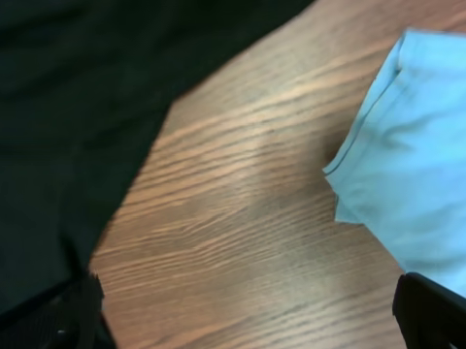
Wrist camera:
Prompt: The gripper needs to line up with the dark fabric near x=66, y=72; what side-to-side move does that take?
Response: Left: 14.8 centimeters

Prompt: Depth to the dark fabric near x=66, y=72, please.
Response: ~25.2 centimeters

Prompt: Relative to my fingertips, how far to the side is the light blue T-shirt near x=443, y=171?
Response: Right: 13.1 centimeters

